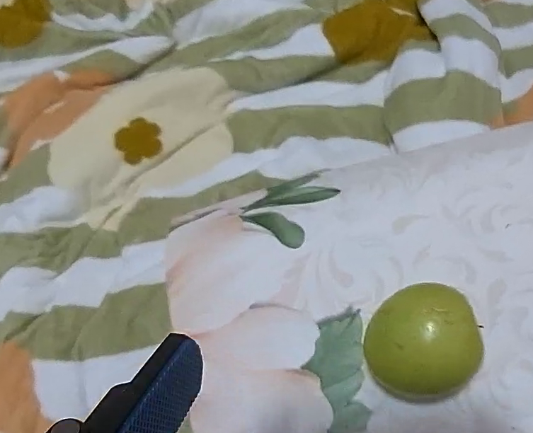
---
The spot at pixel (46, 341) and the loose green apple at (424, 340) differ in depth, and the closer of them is the loose green apple at (424, 340).
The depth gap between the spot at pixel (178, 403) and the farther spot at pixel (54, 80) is 55.1 cm.
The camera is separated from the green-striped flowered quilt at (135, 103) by 58.2 cm.
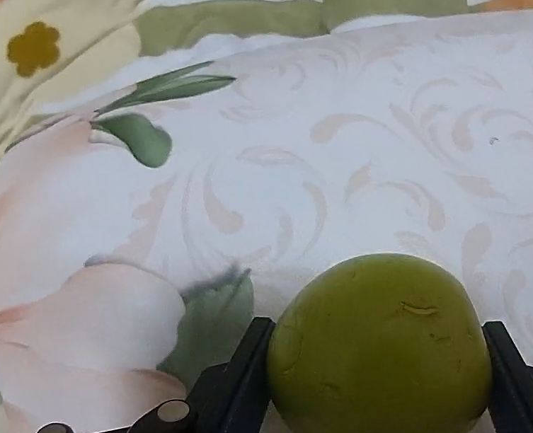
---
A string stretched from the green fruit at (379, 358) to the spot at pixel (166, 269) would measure 8.4 cm.
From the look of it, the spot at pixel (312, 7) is 41.6 cm from the camera.
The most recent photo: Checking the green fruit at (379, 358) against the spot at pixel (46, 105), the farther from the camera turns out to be the spot at pixel (46, 105).
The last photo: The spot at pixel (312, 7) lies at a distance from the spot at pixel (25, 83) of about 32.6 cm.
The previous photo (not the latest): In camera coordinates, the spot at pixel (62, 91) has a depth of 64.5 cm.
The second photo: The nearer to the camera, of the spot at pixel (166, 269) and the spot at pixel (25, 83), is the spot at pixel (166, 269).
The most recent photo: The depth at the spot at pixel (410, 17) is 33.8 cm.
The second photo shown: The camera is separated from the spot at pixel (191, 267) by 14.4 cm.
